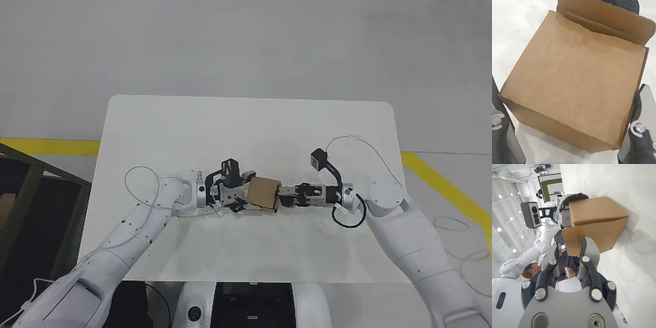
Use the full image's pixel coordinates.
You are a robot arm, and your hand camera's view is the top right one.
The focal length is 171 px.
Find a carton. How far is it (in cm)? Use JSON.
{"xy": [577, 85], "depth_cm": 10.5}
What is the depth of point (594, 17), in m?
0.120
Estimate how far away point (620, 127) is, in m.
0.100
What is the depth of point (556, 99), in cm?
9.8
